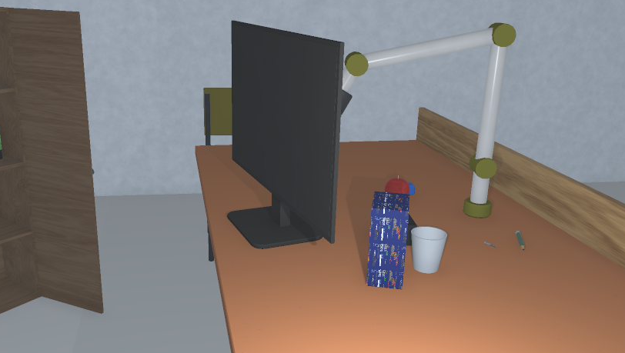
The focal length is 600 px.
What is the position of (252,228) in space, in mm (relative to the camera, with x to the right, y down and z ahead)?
(-137, 118, 1368)

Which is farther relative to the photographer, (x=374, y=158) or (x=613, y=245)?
(x=374, y=158)

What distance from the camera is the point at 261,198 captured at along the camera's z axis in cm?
159.3

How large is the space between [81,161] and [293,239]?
1.43 metres

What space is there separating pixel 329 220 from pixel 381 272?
14.0 cm

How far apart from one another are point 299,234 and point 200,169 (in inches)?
23.16

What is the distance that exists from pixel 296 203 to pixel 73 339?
161.1 cm

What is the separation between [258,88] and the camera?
1391mm

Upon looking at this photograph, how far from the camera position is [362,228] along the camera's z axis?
4.634 feet

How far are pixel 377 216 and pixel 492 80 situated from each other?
53.5 centimetres

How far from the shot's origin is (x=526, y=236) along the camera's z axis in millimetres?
1402

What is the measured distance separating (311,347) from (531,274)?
0.53 metres

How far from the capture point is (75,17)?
7.305ft

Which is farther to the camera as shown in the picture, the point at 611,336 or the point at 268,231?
the point at 268,231

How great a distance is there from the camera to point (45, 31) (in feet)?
7.54

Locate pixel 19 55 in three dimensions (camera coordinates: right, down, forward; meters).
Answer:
(-1.175, -0.485, 2.386)

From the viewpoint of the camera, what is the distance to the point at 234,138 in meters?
1.60

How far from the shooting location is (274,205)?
4.590 feet

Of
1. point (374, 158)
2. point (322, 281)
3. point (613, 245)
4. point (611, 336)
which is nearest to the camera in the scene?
point (611, 336)

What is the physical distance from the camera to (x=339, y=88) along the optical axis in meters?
1.03

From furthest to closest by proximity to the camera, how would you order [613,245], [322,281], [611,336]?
1. [613,245]
2. [322,281]
3. [611,336]

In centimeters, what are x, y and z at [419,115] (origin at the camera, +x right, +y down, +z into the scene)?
(40.4, -22.9, 224.4)

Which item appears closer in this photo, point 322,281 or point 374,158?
point 322,281
